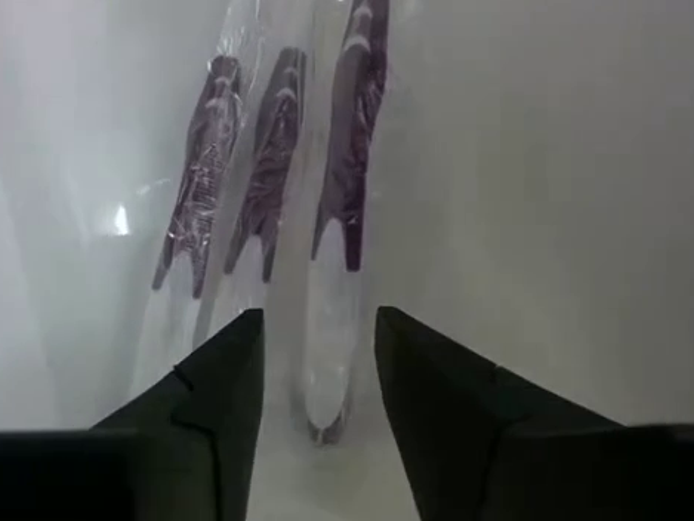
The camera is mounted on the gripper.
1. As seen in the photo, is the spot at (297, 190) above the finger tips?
Yes.
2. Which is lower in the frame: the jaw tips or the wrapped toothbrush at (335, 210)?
The jaw tips.
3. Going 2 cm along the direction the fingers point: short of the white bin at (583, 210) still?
Yes.
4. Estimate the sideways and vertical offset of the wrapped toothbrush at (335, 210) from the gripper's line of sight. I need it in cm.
Right 0.3 cm, up 2.3 cm.
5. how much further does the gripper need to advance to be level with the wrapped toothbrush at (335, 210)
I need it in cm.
2.1 cm.
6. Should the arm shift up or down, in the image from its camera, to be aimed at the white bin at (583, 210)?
Up.
